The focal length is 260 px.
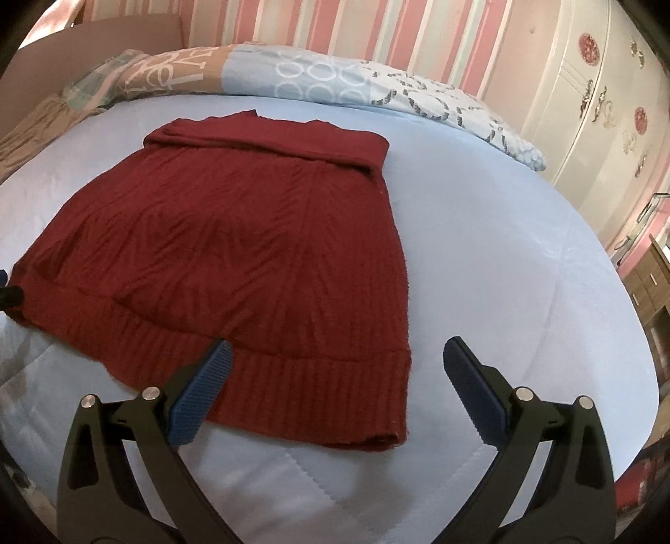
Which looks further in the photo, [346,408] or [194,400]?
[346,408]

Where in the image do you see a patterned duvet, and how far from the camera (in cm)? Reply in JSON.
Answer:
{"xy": [293, 79], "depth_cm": 63.9}

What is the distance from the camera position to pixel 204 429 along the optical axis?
0.374 ft

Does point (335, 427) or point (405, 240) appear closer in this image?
point (335, 427)

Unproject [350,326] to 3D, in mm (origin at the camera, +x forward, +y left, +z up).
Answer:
(161, -9, -37)

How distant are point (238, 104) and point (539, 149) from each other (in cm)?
144.4

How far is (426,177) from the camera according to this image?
1.335 ft

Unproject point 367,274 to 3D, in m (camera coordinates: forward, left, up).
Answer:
(0.196, -0.025, -0.006)

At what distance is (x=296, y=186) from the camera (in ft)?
0.92

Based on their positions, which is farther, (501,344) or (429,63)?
(429,63)

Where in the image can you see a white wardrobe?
[586,104]

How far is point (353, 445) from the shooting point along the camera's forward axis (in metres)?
0.12

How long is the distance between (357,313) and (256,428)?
9.7 cm

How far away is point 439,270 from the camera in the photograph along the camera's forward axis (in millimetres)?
241

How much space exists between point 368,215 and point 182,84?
0.91 meters

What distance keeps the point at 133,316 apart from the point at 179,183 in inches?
7.41

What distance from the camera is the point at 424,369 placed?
0.17 metres

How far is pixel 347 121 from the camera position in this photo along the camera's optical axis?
563 millimetres

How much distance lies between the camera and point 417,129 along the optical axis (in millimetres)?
637
